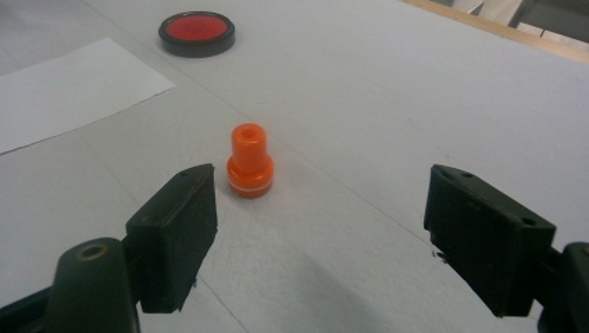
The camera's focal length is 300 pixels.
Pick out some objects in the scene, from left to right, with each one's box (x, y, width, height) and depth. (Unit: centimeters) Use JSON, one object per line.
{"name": "white paper sheet", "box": [0, 39, 174, 115], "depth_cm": 23.8}
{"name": "red and black button", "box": [158, 11, 77, 46], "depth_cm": 27.1}
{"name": "orange plastic peg", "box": [226, 123, 48, 75], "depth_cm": 15.9}

